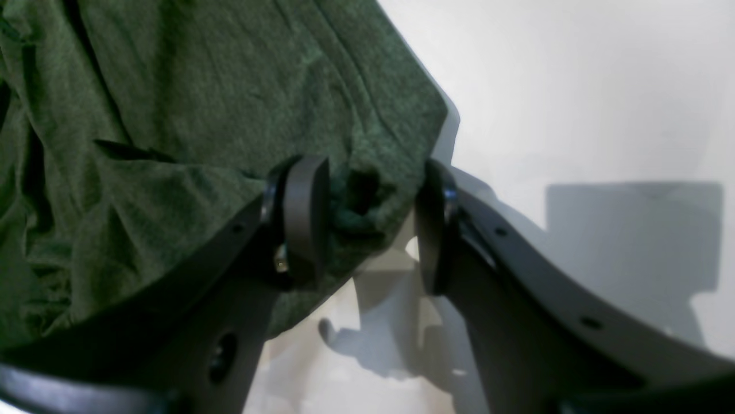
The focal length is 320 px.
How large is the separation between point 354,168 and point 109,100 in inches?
5.73

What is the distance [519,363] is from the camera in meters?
0.062

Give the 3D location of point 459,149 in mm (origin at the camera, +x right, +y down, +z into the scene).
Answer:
(31, -20, 109)

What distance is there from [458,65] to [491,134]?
0.025m

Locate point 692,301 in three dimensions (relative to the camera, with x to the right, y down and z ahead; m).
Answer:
(0.098, 0.028, 0.094)

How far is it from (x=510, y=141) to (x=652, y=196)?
0.043 metres

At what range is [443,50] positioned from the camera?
0.105 metres

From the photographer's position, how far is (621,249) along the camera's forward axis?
3.85 inches

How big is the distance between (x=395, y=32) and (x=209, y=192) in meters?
0.096

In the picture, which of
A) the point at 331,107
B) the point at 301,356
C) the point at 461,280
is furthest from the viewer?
the point at 301,356

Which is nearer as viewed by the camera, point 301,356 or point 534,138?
point 534,138

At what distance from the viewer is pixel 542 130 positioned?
99mm

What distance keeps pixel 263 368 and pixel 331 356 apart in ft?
0.144

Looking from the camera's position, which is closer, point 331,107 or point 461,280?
point 461,280

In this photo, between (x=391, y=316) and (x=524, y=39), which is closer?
(x=524, y=39)

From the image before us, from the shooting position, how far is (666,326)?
9.7 cm

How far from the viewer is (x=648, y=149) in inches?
3.56

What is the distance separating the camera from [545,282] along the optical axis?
2.39 inches

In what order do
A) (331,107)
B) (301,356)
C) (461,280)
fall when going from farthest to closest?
(301,356)
(331,107)
(461,280)

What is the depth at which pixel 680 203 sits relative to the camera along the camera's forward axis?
0.090m

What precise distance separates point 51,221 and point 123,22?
13.7 cm

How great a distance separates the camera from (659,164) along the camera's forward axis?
0.296 ft

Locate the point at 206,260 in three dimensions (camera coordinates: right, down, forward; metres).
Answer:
(-0.035, 0.012, 0.068)
